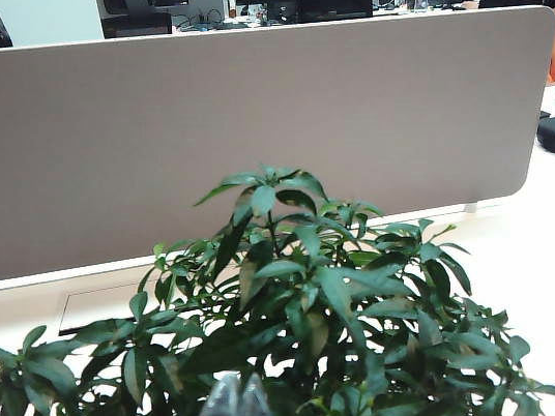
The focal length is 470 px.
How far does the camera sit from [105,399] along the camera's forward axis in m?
0.215

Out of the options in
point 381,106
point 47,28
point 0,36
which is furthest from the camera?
point 47,28

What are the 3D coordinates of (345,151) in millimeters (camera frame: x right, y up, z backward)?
(107, 89, -740)

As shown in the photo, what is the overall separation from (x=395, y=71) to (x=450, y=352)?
582mm

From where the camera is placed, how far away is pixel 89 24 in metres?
2.387

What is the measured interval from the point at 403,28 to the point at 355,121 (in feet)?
0.480

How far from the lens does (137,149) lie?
2.195ft

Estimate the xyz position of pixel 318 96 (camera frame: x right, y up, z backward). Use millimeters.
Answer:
(60, 164, -689)

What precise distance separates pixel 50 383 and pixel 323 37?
1.866 feet

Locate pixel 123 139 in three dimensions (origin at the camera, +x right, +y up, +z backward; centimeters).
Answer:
(-21.3, 9.6, -65.8)

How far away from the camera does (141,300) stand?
0.765ft

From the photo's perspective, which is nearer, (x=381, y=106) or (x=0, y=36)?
(x=381, y=106)

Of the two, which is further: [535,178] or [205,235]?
[535,178]

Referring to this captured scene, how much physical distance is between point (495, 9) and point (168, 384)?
71.5 cm

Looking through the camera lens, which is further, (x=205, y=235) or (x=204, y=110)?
(x=205, y=235)

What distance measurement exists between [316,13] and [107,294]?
260.4cm

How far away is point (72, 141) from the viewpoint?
2.116 feet

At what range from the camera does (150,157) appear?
26.69 inches

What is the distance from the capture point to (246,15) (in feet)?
12.387

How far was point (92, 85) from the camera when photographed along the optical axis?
0.618 metres

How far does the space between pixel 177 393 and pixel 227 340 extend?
3.5 centimetres

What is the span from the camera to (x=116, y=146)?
0.661 metres

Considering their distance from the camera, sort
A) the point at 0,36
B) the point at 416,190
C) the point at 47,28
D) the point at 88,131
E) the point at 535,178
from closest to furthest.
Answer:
the point at 88,131, the point at 416,190, the point at 535,178, the point at 0,36, the point at 47,28
